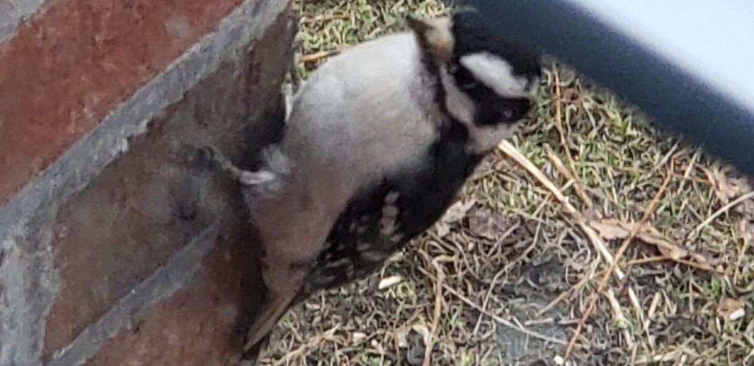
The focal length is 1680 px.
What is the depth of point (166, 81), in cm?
51.3
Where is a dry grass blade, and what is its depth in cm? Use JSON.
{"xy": [616, 260], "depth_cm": 92.6}
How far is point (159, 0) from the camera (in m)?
0.485
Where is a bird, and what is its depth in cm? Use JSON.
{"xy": [379, 151], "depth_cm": 64.6}
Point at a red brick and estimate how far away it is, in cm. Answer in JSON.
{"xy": [158, 193], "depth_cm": 56.3}
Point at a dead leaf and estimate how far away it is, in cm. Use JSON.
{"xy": [648, 238], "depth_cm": 93.6}
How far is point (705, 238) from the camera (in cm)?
95.2
